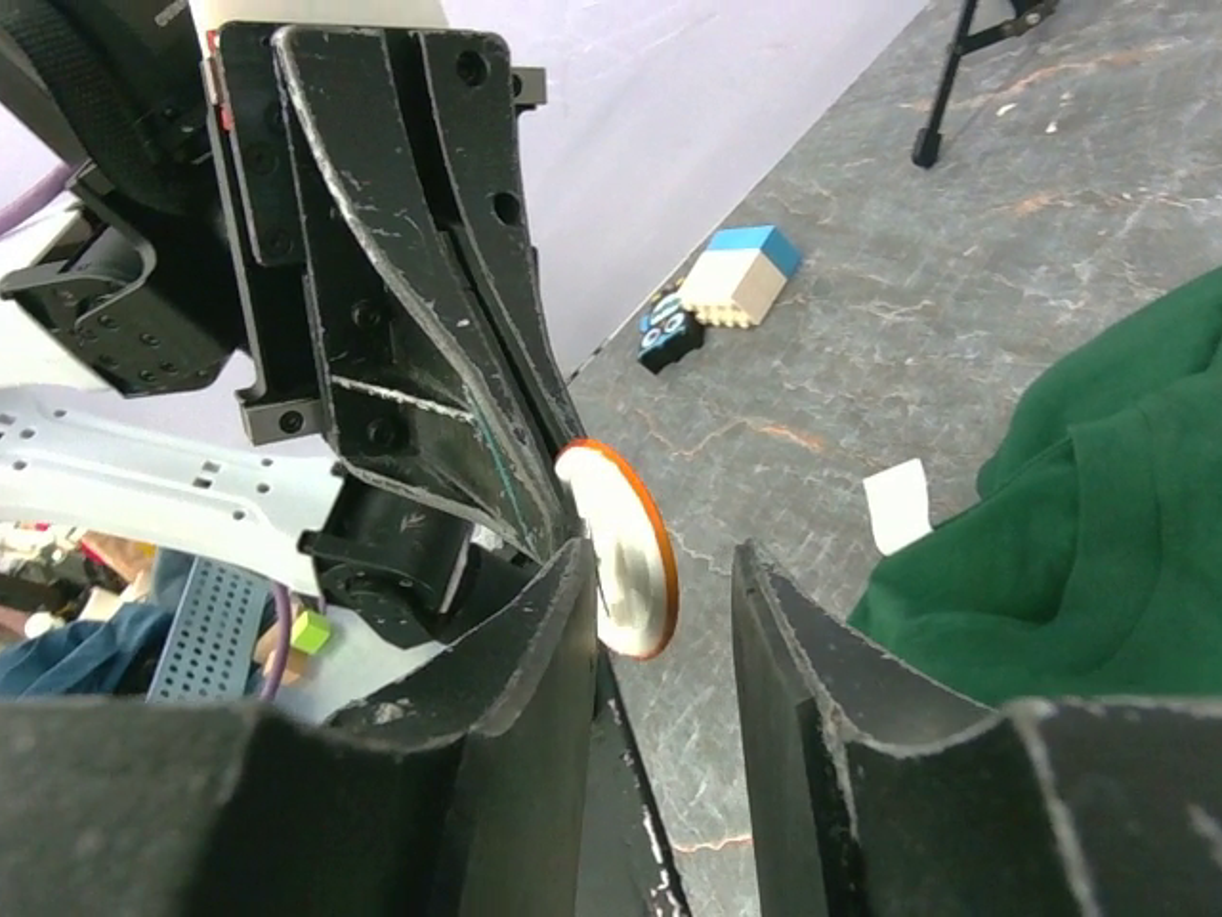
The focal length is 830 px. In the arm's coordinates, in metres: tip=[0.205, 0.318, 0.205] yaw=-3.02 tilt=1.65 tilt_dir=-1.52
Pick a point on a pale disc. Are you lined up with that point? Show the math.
Pale disc: pixel (602, 482)
Going straight down, the gripper lands at: (664, 554)
Offset right in the image ≈ -0.005 m
Offset up in the image ≈ 0.011 m
Image right, in the arm's axes = (cos(yaw), sin(yaw)) = (cos(-3.02), sin(-3.02)) = (-0.993, -0.121)
Image up, in the arm's axes = (-sin(yaw), cos(yaw)) = (0.121, -0.993)
Move = offset right × image right + offset up × image up = -0.005 × (-0.993, -0.121) + 0.011 × (0.121, -0.993) = (0.006, -0.010) m
Target = tip + move = (0.205, 0.318) + (0.006, -0.010) = (0.211, 0.308) m
Distance to move = √(0.006² + (-0.010)²) = 0.012 m
Lined up (within 0.02 m)? 0.012 < 0.02, so yes
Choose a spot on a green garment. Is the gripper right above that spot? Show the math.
Green garment: pixel (1221, 539)
Going straight down, the gripper lands at: (664, 554)
Offset right in the image ≈ 0.079 m
Offset up in the image ≈ 0.065 m
Image right, in the arm's axes = (cos(yaw), sin(yaw)) = (cos(-3.02), sin(-3.02)) = (-0.993, -0.121)
Image up, in the arm's axes = (-sin(yaw), cos(yaw)) = (0.121, -0.993)
Move = offset right × image right + offset up × image up = 0.079 × (-0.993, -0.121) + 0.065 × (0.121, -0.993) = (-0.071, -0.074) m
Target = tip + move = (0.205, 0.318) + (-0.071, -0.074) = (0.134, 0.244) m
Distance to move = √((-0.071)² + (-0.074)²) = 0.103 m
Lined up (within 0.02 m)? 0.103 ≥ 0.02, so no
